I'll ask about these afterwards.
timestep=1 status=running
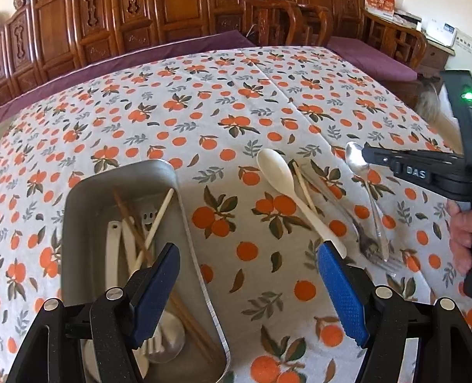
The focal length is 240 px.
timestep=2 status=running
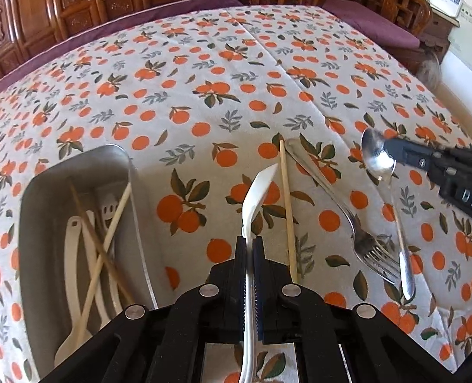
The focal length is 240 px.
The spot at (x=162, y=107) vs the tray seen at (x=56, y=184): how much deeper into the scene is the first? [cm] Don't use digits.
Nine centimetres

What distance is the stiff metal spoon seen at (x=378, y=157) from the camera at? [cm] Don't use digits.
Seventeen centimetres

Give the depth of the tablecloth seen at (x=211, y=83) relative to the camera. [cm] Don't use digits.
Thirty centimetres

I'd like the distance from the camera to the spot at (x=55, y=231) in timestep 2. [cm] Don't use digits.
Nineteen centimetres

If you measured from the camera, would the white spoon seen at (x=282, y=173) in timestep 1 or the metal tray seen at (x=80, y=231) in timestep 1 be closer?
The metal tray

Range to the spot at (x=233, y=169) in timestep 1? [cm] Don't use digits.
Thirty centimetres

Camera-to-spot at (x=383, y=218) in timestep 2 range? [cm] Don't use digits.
Twenty centimetres

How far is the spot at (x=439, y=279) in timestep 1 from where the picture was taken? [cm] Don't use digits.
Nineteen centimetres

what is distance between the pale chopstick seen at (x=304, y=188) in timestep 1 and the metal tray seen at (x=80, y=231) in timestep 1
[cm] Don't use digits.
Twenty-six centimetres

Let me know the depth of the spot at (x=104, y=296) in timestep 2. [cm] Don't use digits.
Sixteen centimetres

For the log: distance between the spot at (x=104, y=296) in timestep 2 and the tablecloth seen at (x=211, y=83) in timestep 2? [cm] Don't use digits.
Twenty-eight centimetres

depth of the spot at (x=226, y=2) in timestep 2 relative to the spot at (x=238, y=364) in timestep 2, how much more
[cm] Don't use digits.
Sixty-three centimetres

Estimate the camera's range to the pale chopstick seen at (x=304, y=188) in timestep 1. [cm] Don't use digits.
Twenty-seven centimetres

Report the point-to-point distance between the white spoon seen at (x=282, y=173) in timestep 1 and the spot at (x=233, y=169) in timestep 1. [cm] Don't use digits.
Six centimetres

